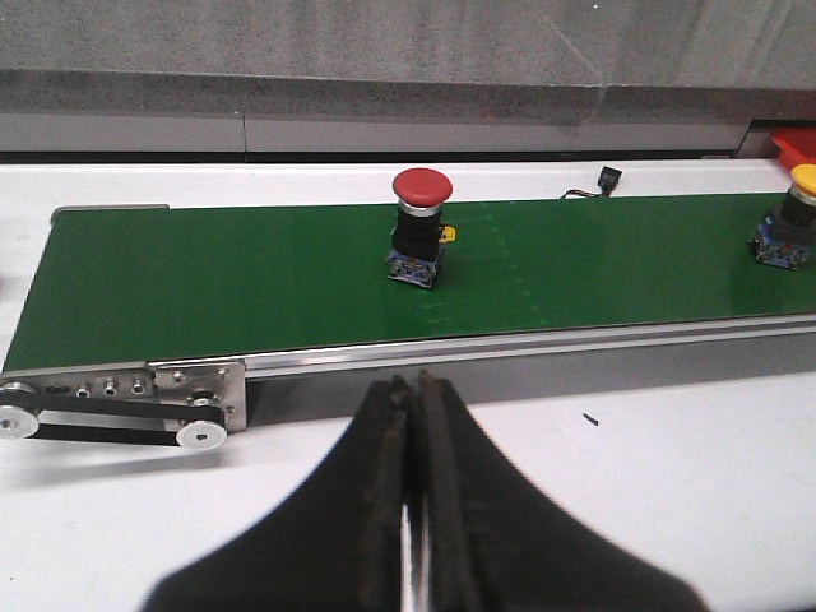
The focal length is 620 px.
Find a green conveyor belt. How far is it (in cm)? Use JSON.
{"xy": [137, 286], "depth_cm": 40.2}
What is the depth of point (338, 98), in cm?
61.6
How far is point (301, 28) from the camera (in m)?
0.683
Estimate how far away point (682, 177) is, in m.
0.720
